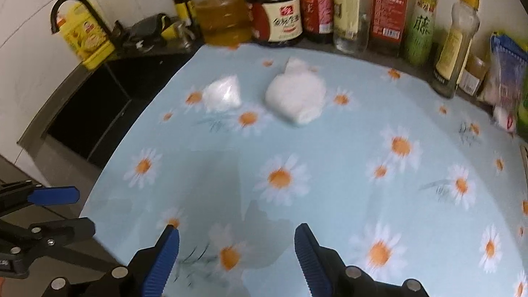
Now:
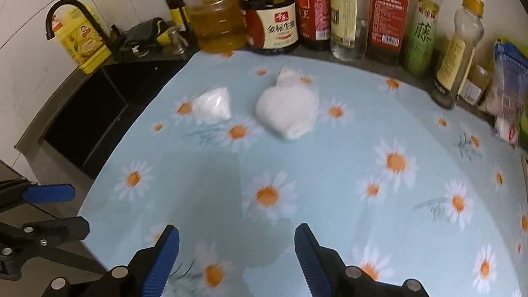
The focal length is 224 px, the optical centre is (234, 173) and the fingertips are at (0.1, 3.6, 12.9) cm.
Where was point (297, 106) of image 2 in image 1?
[306, 93]
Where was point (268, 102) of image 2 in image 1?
[278, 90]
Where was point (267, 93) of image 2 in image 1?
[276, 81]
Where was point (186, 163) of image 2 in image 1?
[197, 150]
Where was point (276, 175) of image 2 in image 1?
[288, 158]
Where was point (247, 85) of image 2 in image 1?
[255, 75]
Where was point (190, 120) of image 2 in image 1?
[199, 109]
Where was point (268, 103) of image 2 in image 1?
[278, 91]
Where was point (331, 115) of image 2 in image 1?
[338, 103]
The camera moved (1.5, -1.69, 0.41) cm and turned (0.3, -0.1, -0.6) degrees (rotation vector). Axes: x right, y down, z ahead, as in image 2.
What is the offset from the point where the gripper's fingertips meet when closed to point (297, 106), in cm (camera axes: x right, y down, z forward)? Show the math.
In image 1: (306, 93)
Lens distortion: too large to triangulate
Depth ≈ 22.4 cm
Right of the camera ≈ 6.7 cm
Down from the camera ≈ -7.2 cm
Offset = (right, down, depth) - fingertips = (6.7, -7.2, 22.4) - (0.1, 3.6, 12.9) = (6.6, -10.8, 9.5) cm
Would closing now pinch that exact spot? no
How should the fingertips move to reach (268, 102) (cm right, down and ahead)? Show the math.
In image 1: (278, 90)
Lens distortion: too large to triangulate
Depth ≈ 24.9 cm
Right of the camera ≈ 3.9 cm
Down from the camera ≈ -8.2 cm
Offset = (right, down, depth) - fingertips = (3.9, -8.2, 24.9) - (0.1, 3.6, 12.9) = (3.8, -11.8, 12.0) cm
Would closing now pinch that exact spot? no
